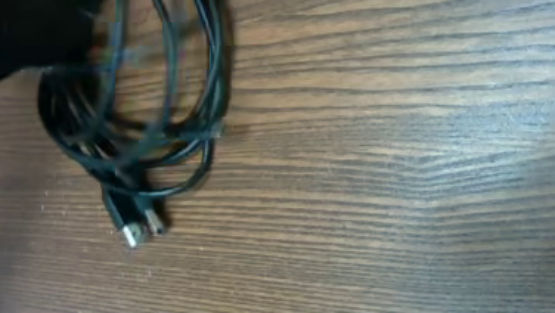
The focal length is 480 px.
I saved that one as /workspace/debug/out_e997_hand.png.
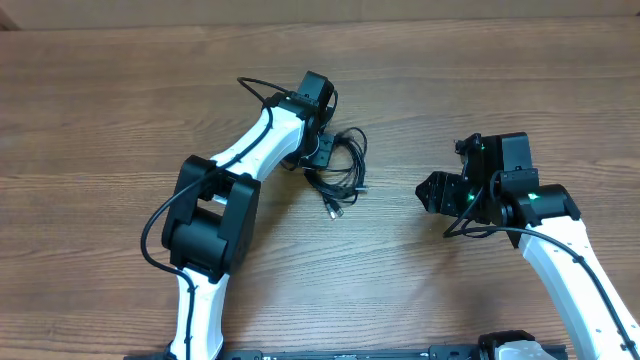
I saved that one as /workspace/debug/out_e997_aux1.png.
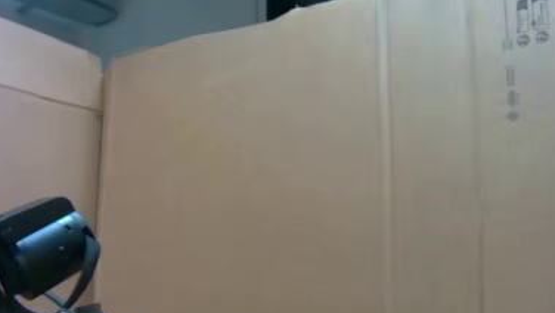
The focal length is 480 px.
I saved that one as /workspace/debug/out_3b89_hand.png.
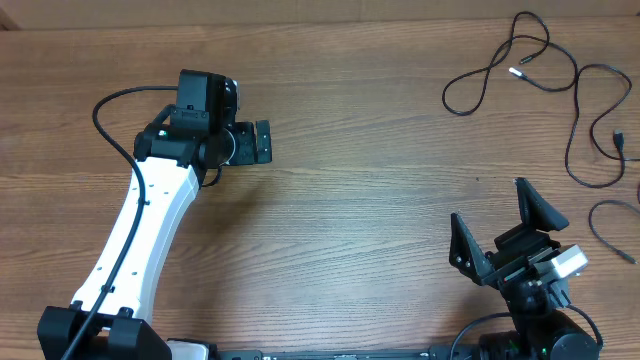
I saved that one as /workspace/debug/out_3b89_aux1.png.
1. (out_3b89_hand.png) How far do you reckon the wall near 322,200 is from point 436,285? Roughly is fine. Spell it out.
Twenty-three centimetres
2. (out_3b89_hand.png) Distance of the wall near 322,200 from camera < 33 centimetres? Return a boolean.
False
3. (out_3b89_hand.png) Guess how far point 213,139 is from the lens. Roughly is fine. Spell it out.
Ninety-three centimetres
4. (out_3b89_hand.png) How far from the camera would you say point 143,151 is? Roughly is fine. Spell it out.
One hundred five centimetres
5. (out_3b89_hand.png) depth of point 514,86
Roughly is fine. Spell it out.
Sixty-one centimetres
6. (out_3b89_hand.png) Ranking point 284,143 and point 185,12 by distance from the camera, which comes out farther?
Point 185,12
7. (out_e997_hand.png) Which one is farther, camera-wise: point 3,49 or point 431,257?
Point 3,49
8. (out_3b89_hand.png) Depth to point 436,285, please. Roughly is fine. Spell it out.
Sixty-four centimetres
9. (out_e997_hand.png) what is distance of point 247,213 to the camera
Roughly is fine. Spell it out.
Twenty-six centimetres
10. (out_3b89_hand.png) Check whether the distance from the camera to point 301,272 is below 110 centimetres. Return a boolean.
True
